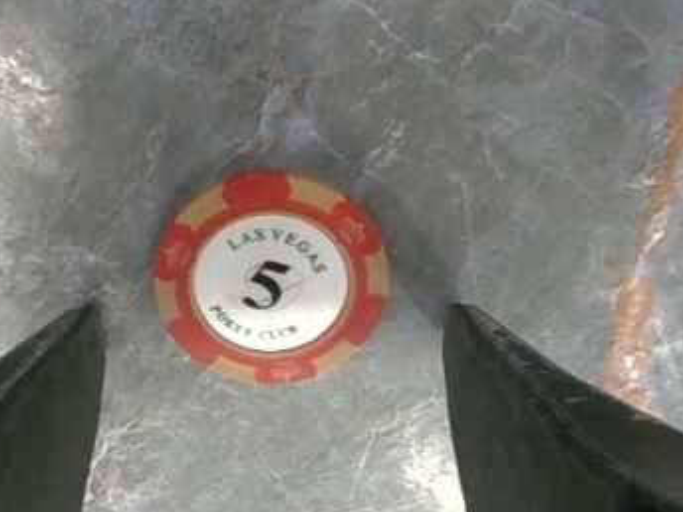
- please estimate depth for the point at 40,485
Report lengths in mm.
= 105
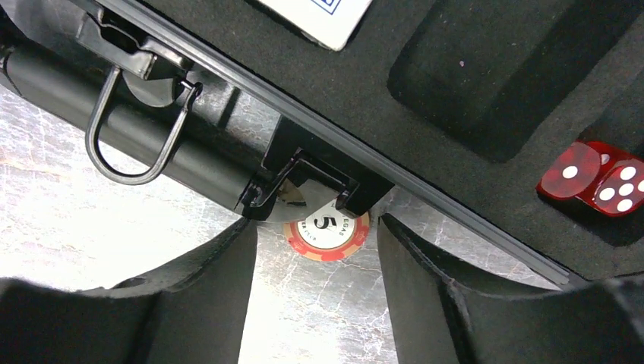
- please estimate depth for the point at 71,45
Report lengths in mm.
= 127
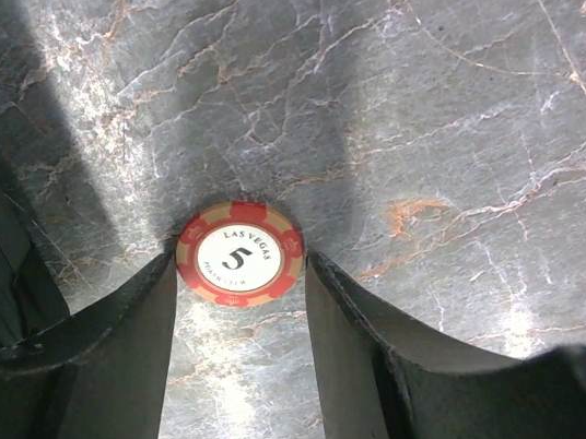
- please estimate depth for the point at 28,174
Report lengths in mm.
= 128
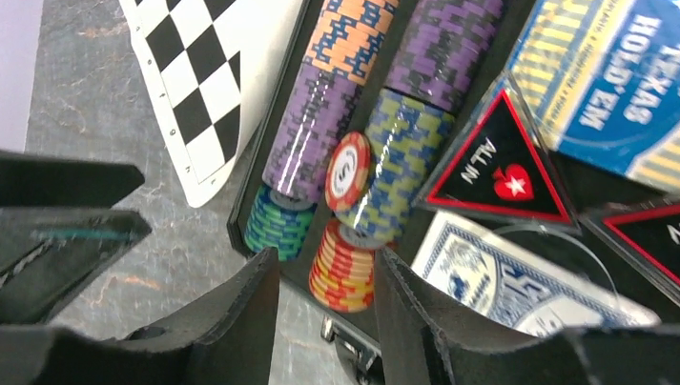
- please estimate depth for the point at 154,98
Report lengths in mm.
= 373
